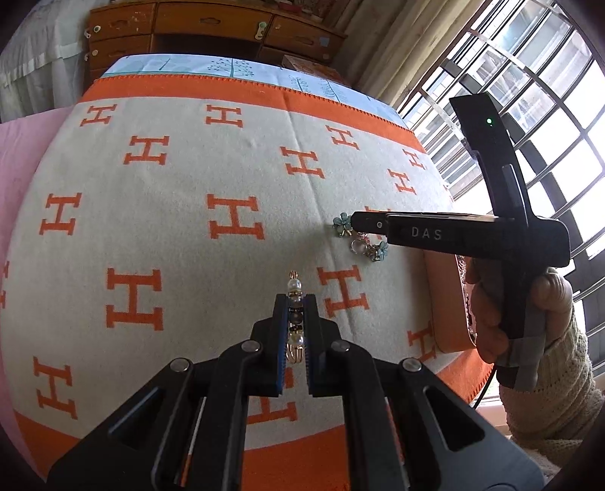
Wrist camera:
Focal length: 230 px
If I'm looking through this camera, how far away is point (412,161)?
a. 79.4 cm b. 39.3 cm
b
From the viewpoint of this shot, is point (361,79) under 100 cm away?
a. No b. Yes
b
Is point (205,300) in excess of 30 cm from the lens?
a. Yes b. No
b
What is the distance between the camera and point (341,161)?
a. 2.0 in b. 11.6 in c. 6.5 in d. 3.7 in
b
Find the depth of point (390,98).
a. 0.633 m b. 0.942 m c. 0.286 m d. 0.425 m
a
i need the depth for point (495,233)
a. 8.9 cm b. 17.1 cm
a
